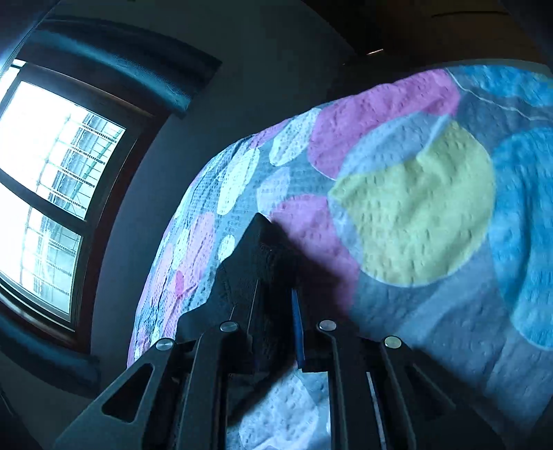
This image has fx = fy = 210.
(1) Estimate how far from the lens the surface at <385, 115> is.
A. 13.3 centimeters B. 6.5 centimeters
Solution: A
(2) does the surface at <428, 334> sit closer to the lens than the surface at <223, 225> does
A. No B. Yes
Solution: B
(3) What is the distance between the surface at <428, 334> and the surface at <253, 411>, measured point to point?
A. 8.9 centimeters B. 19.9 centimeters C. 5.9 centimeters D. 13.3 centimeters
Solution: D
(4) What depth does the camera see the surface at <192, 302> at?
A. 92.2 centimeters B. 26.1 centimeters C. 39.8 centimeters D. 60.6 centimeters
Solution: B
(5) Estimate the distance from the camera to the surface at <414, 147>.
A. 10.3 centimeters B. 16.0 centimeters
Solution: A
